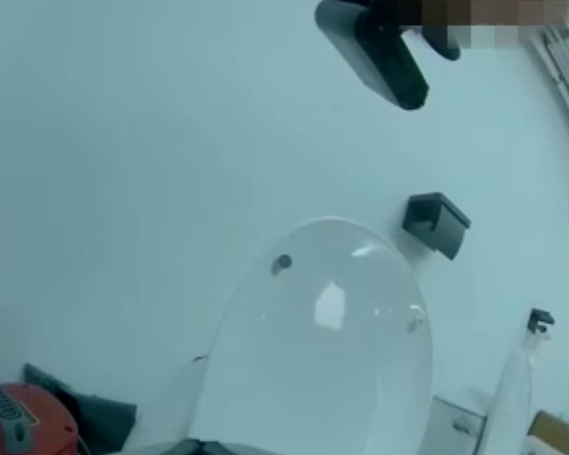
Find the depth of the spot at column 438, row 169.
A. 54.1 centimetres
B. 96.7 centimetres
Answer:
B
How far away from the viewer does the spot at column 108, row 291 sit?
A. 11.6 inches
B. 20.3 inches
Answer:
B
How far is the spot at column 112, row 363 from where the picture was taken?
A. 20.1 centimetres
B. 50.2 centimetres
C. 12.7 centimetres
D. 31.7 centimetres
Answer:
B
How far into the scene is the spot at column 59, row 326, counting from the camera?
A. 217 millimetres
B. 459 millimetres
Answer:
B
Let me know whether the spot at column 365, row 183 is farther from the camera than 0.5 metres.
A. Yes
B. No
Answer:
A
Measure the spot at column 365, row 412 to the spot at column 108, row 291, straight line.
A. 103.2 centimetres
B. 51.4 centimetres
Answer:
B
